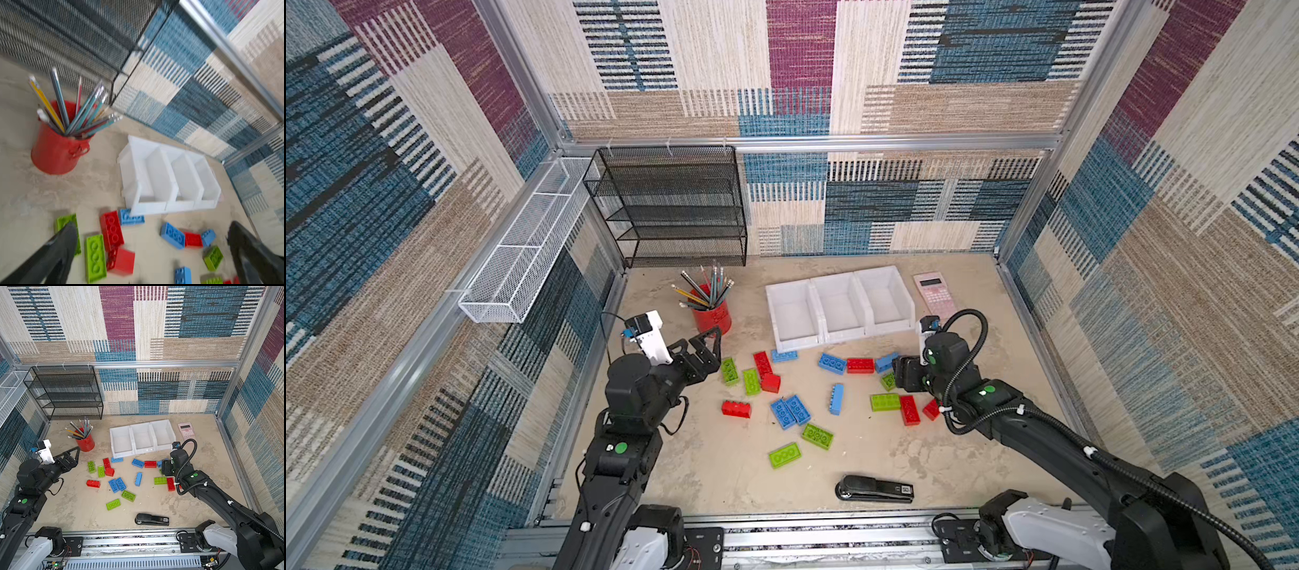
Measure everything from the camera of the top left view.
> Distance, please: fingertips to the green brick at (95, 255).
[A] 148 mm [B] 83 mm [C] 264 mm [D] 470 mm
C
